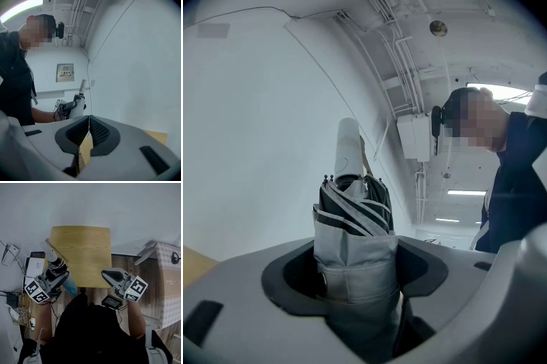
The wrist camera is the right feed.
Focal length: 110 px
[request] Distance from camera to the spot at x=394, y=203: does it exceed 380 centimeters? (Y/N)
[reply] N
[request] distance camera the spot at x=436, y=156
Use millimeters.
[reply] ~2884 millimeters
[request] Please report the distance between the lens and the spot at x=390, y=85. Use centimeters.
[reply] ~136.7 centimeters
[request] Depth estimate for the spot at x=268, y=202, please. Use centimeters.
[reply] ~39.8 centimeters
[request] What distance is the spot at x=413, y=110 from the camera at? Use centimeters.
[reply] ~156.2 centimeters
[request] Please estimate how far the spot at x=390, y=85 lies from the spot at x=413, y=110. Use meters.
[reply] ~0.551 meters
